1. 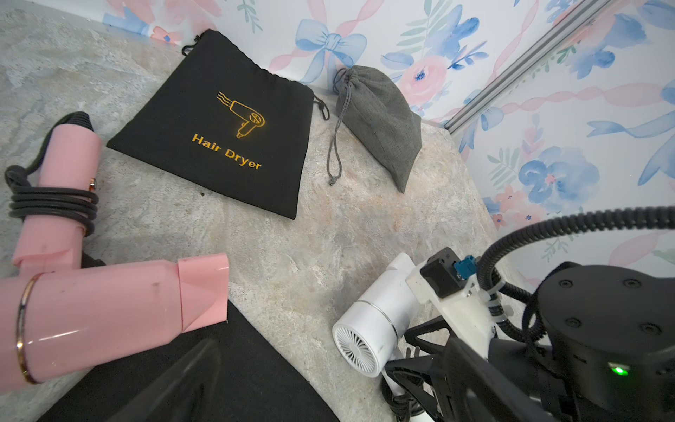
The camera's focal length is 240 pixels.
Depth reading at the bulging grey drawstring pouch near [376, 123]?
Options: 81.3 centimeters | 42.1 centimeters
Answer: 42.1 centimeters
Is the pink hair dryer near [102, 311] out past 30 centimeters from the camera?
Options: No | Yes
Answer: No
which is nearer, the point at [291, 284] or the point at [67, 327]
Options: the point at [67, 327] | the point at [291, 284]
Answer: the point at [67, 327]
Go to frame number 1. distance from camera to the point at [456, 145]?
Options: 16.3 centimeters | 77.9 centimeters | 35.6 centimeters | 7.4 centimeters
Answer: 77.9 centimeters
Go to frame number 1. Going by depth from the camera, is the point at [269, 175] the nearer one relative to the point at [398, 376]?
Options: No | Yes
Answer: No
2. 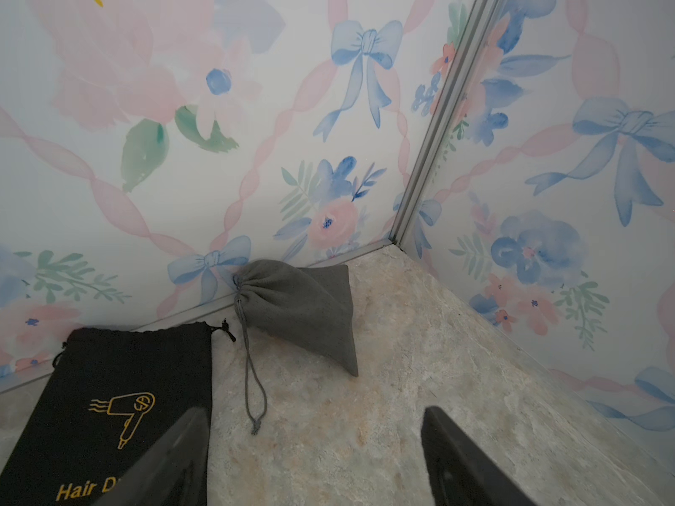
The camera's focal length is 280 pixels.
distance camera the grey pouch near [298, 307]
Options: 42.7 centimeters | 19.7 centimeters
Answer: 42.7 centimeters
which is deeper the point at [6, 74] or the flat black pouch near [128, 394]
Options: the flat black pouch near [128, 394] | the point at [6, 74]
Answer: the flat black pouch near [128, 394]
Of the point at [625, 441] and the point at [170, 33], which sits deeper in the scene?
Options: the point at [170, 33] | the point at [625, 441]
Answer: the point at [625, 441]
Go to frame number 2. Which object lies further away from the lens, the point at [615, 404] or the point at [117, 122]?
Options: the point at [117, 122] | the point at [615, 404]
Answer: the point at [615, 404]
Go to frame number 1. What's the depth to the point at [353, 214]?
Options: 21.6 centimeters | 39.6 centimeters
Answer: 39.6 centimeters
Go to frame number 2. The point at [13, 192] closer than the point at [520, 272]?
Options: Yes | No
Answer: Yes
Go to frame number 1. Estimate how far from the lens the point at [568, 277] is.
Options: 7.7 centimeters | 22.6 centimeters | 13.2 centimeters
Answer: 13.2 centimeters
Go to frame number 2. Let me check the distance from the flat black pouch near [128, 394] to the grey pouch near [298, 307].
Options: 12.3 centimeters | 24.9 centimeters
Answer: 24.9 centimeters
